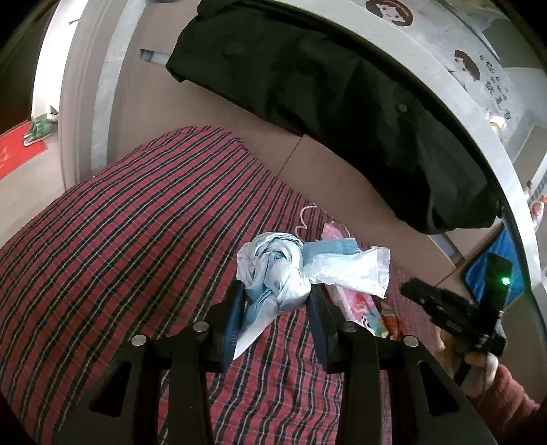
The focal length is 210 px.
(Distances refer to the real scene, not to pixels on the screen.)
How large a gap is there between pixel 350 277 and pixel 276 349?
96 mm

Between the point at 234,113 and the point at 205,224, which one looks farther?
the point at 234,113

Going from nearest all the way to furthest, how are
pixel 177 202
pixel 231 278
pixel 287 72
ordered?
pixel 231 278
pixel 177 202
pixel 287 72

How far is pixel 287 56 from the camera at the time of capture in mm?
224

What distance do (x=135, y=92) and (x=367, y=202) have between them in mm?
563

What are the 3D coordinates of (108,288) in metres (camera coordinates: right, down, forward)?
(-0.129, 0.044, 0.121)

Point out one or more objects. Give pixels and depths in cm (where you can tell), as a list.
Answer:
- red plaid cloth [136, 239]: 16.1 cm
- red sleeve [505, 393]
- blue towel [509, 245]
- black garment [342, 102]: 25.1 cm

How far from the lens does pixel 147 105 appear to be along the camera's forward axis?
13.69 inches

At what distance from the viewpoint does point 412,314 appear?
0.297 m

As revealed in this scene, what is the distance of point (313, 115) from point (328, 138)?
43 mm

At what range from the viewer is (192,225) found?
206mm

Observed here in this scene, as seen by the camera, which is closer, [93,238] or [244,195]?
[93,238]

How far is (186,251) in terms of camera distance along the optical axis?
0.600 ft

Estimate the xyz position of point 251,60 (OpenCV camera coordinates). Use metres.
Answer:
(-0.034, -0.251, 0.232)

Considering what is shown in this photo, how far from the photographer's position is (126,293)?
12.9 cm

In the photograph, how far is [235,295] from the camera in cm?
9.7

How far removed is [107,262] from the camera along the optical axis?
0.436ft

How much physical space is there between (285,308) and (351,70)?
309 mm
